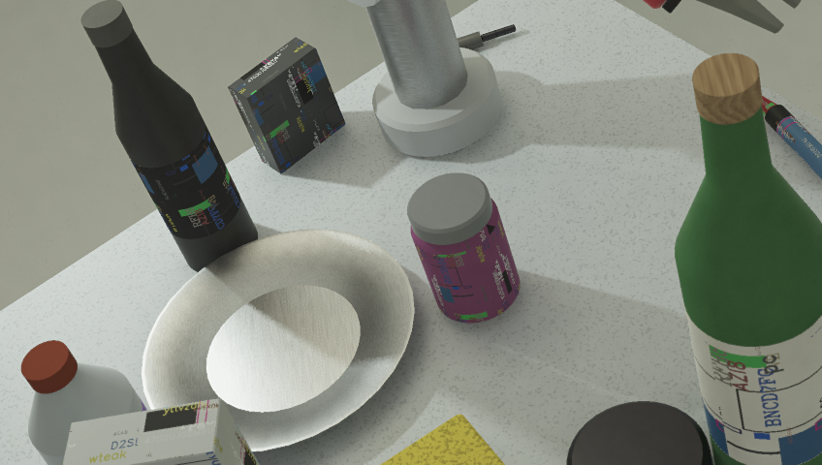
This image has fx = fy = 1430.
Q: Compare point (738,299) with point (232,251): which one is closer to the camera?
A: Looks like point (738,299).
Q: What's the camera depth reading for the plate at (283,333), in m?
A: 1.028 m.
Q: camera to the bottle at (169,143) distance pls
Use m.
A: The depth is 1.005 m.
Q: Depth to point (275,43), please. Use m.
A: Roughly 2.476 m.
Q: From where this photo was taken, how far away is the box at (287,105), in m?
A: Roughly 1.129 m from the viewpoint.
